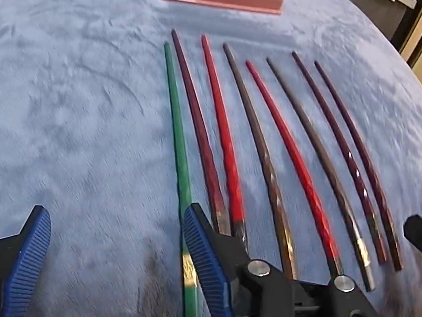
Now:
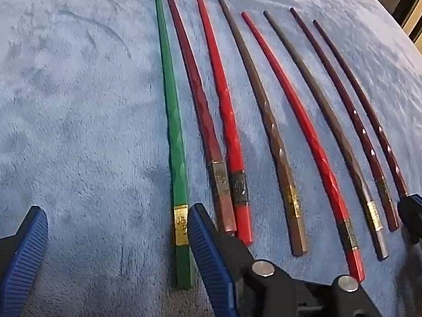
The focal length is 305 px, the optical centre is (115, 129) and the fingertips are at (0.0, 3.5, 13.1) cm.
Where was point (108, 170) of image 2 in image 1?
[126, 222]
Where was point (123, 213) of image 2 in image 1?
[139, 259]
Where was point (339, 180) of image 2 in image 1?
[331, 221]
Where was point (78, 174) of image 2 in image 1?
[100, 226]
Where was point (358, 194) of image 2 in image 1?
[349, 233]
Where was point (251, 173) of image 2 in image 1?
[251, 220]
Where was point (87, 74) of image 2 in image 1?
[104, 131]
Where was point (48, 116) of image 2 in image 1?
[71, 173]
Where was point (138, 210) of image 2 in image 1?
[152, 257]
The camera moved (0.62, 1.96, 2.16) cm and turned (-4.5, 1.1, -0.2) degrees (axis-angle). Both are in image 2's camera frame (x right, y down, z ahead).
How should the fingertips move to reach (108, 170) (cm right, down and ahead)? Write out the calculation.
Match in image 1: (126, 222)
Lens distortion: too large to triangulate
Depth ≈ 15.2 cm
Right of the camera = (x - centre x) * depth / focal length = (108 - 115) * 15.2 / 305 = -0.3 cm
Down from the camera = (y - centre y) * depth / focal length = (170 - 129) * 15.2 / 305 = 2.0 cm
Offset = (right, down, depth) - fingertips = (-0.3, 2.0, 15.2) - (0.0, 3.5, 13.1) = (-0.3, -1.5, 2.1) cm
If I closed now, would that point be between the fingertips? no
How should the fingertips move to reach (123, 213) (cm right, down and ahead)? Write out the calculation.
Match in image 1: (139, 259)
Lens distortion: too large to triangulate
Depth ≈ 14.0 cm
Right of the camera = (x - centre x) * depth / focal length = (123 - 115) * 14.0 / 305 = 0.4 cm
Down from the camera = (y - centre y) * depth / focal length = (213 - 129) * 14.0 / 305 = 3.9 cm
Offset = (right, down, depth) - fingertips = (0.4, 3.9, 14.0) - (0.0, 3.5, 13.1) = (0.4, 0.4, 0.9) cm
If I closed now, would that point be between the fingertips? maybe
